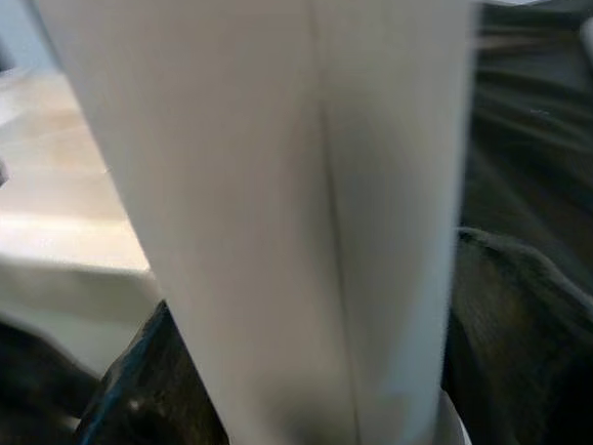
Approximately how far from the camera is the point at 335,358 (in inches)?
2.19

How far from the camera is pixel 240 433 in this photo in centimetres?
6.4

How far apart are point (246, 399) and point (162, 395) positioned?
0.039ft

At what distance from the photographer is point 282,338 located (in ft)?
0.180

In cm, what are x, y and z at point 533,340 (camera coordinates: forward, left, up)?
(5.9, -3.4, -1.7)

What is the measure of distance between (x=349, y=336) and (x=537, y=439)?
0.102ft

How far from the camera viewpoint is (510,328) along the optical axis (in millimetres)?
61

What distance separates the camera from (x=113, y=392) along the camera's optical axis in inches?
2.24

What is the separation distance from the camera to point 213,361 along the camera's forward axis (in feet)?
0.197

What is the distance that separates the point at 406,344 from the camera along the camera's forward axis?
0.191ft

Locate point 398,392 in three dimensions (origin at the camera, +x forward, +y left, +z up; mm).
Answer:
(60, -15, -25)

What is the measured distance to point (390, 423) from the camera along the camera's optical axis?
0.062 meters

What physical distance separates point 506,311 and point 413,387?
1.8cm

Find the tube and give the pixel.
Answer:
(301, 212)
